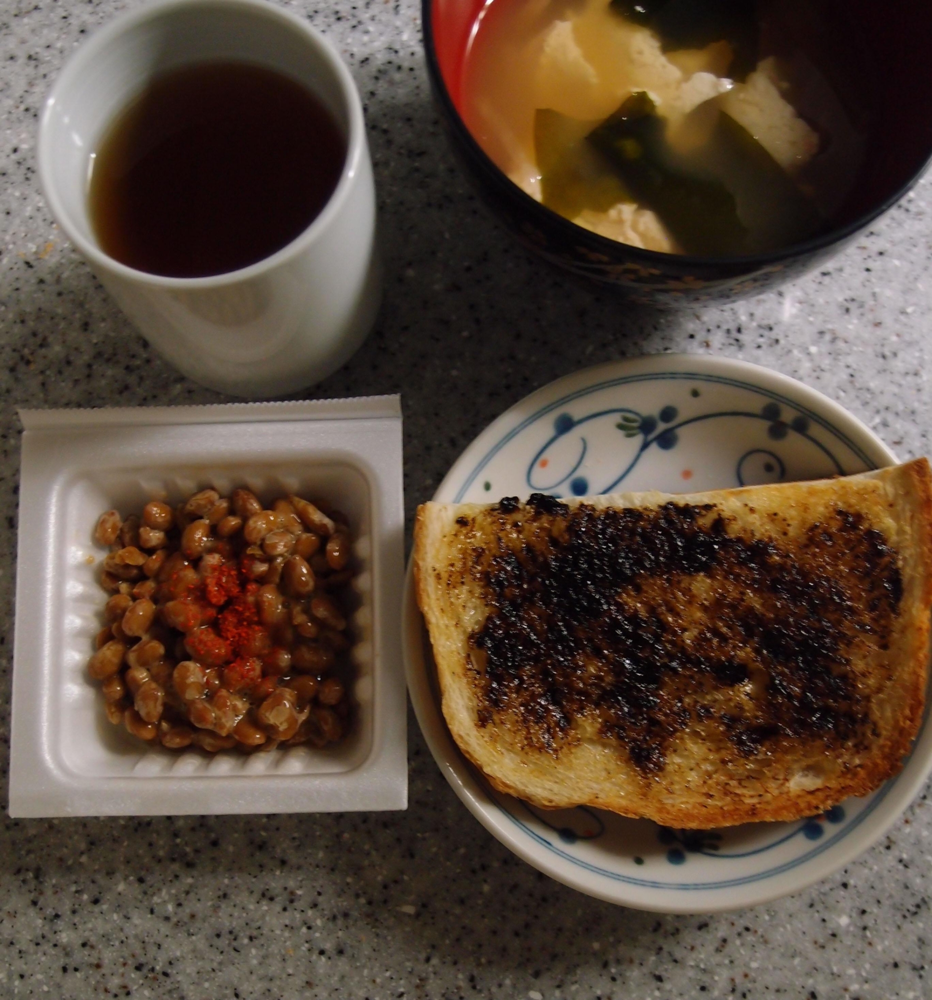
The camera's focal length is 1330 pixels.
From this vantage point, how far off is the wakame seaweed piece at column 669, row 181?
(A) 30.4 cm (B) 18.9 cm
A
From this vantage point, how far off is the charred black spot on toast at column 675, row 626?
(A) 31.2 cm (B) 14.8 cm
A
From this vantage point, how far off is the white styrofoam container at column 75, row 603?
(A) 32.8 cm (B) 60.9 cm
A
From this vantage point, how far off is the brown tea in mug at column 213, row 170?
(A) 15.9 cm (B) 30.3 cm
B
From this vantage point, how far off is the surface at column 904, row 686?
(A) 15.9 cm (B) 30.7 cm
B
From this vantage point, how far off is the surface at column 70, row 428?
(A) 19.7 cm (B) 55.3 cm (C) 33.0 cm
C
